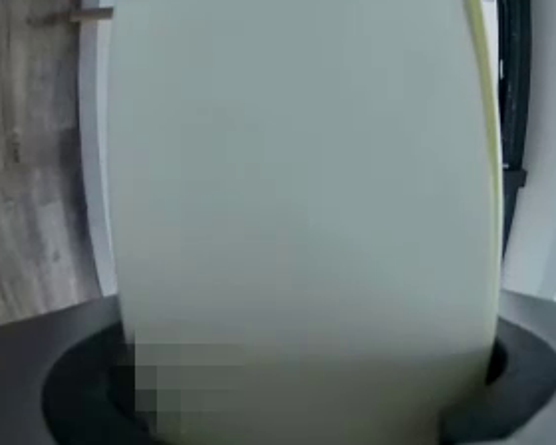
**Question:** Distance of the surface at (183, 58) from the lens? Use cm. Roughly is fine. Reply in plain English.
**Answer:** The estimated depth of the surface at (183, 58) from the camera is 6 centimeters.

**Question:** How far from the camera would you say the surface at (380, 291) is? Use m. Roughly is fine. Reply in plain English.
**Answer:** The surface at (380, 291) is at a depth of 0.07 meters.

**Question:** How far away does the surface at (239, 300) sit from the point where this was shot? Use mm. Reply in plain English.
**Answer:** The depth of the surface at (239, 300) is 70 millimeters.

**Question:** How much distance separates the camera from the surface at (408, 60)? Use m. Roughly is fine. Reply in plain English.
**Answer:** The surface at (408, 60) sits 0.05 meters from the camera.

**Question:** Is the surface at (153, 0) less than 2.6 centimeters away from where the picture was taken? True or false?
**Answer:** False.

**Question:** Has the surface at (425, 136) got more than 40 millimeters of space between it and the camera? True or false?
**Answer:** True.

